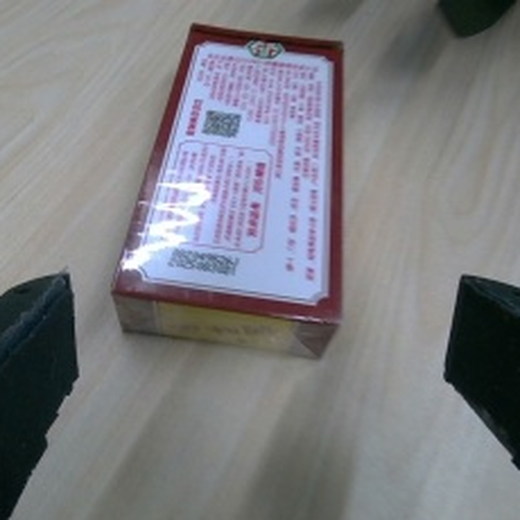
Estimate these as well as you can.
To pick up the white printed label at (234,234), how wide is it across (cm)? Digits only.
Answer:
5.0
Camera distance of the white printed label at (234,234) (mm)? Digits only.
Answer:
135
